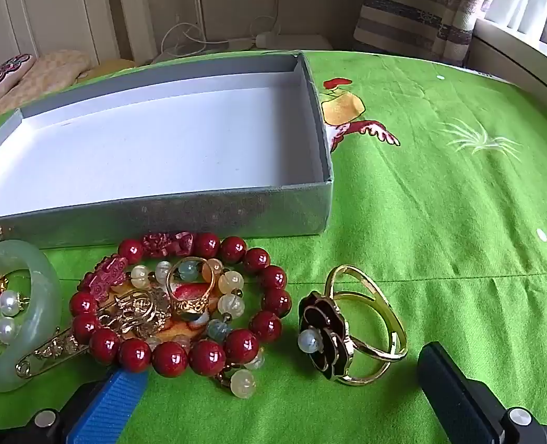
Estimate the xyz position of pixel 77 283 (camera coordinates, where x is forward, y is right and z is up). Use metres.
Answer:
(0.136, -0.097, -0.027)

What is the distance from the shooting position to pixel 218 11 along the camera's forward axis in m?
0.828

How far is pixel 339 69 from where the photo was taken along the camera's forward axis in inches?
11.62

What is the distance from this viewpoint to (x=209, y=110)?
0.769 ft

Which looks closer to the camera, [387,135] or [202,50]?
[387,135]

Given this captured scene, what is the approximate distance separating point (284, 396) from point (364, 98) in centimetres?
23.2

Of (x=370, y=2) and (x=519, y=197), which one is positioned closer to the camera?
(x=519, y=197)

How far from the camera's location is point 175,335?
0.113 meters

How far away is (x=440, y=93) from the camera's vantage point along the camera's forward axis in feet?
0.872

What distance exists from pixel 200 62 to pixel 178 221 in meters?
0.173

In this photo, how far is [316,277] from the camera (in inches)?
5.21

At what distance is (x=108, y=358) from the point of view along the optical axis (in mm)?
90

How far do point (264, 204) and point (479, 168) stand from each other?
0.155m

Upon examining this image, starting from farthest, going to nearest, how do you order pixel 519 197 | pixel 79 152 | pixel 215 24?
pixel 215 24
pixel 79 152
pixel 519 197

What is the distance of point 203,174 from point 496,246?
0.543ft

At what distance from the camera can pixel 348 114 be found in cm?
22.6

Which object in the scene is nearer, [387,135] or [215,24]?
[387,135]

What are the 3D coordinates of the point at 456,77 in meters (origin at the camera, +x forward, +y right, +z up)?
(0.305, 0.209, 0.176)

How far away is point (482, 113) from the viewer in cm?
24.4

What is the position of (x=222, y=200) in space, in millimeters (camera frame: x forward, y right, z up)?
(129, -21, 9)

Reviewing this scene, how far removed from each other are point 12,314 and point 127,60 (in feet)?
3.219

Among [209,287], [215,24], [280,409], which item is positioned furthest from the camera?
[215,24]

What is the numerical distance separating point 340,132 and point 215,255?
0.408ft
